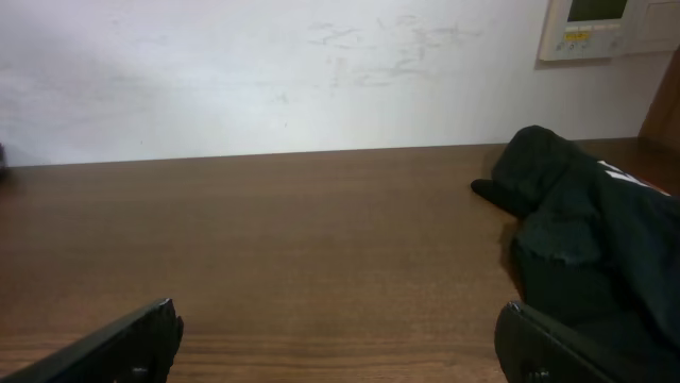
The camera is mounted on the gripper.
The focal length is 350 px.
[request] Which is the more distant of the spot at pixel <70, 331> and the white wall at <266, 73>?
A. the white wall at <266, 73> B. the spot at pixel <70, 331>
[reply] A
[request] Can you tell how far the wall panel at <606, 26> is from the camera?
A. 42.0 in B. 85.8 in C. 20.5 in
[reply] C
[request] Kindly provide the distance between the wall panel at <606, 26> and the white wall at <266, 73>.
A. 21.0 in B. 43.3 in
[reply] A
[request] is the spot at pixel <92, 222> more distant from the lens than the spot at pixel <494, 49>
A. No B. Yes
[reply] A
